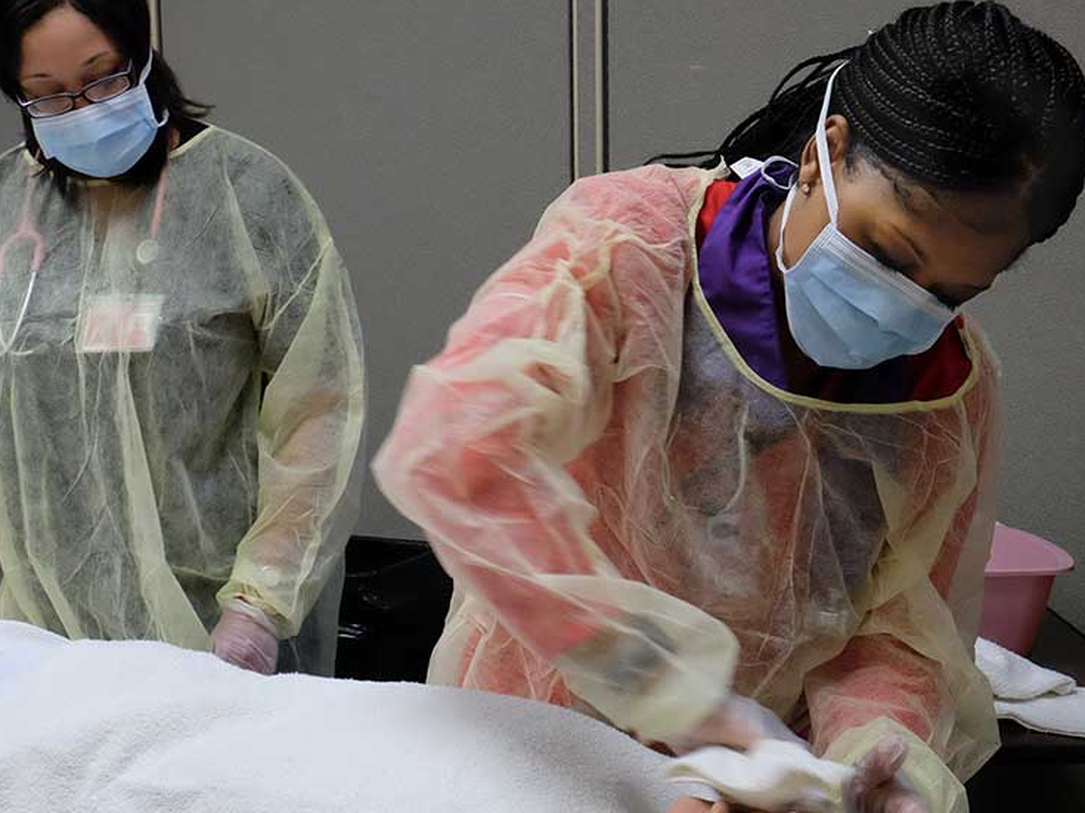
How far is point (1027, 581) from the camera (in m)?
2.234
